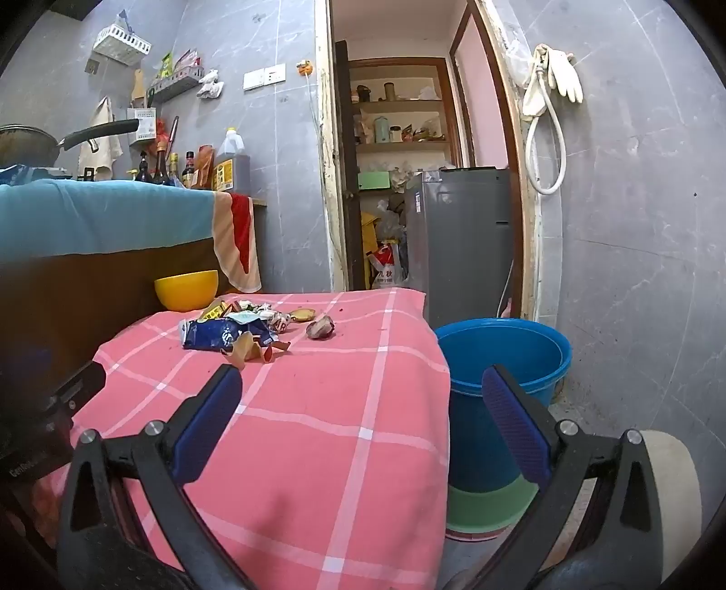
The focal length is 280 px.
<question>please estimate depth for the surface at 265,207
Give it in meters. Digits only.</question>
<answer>0.884</answer>
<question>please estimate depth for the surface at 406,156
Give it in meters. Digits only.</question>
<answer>2.008</answer>
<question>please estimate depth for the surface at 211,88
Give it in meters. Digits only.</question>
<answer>0.745</answer>
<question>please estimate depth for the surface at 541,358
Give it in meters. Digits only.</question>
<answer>0.419</answer>
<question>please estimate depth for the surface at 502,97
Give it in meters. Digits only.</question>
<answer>0.786</answer>
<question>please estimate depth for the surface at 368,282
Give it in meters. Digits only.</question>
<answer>1.849</answer>
